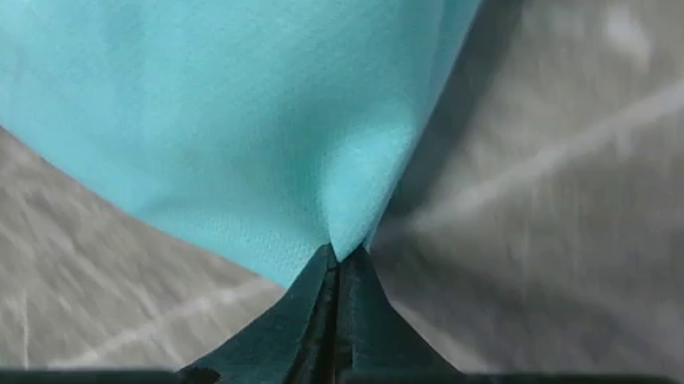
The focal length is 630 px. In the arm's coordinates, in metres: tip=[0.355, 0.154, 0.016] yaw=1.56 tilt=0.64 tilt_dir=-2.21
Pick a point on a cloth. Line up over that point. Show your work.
Cloth: pixel (212, 2)
Spot straight below the gripper: (350, 252)
Error right in the picture: about -0.021 m
Error up in the picture: about 0.060 m
Picture right, in the arm's axes = (cos(yaw), sin(yaw)) = (cos(1.56), sin(1.56)) = (0.011, 1.000)
Picture up, in the arm's axes = (-sin(yaw), cos(yaw)) = (-1.000, 0.011)
Move = error right * picture right + error up * picture up = -0.021 * (0.011, 1.000) + 0.060 * (-1.000, 0.011) = (-0.060, -0.020) m
Goal = tip + move = (0.355, 0.154) + (-0.060, -0.020) = (0.295, 0.134) m
Length of the move = sqrt((-0.060)^2 + (-0.020)^2) = 0.063 m
Lined up already (within 0.02 m)? 0.063 >= 0.02, so no
